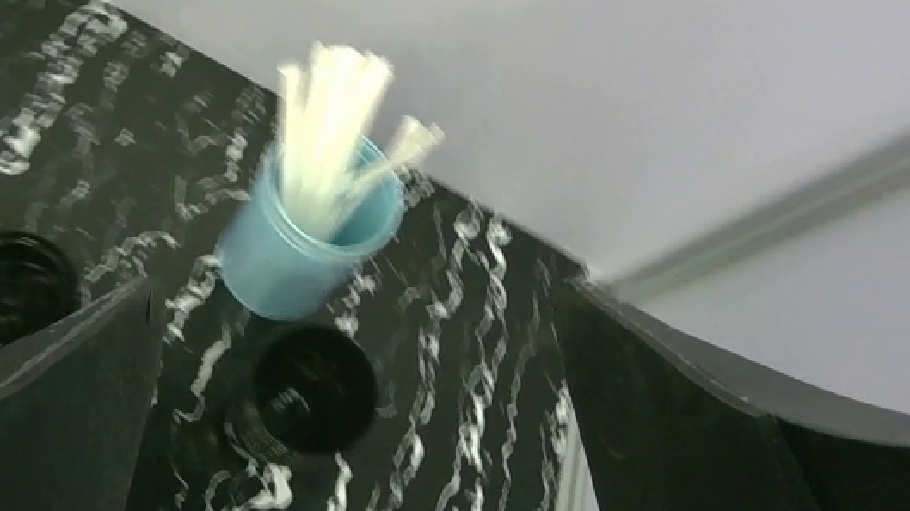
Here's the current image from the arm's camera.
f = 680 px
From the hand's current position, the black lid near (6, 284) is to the left.
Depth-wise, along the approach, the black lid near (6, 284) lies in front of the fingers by 175 millimeters.
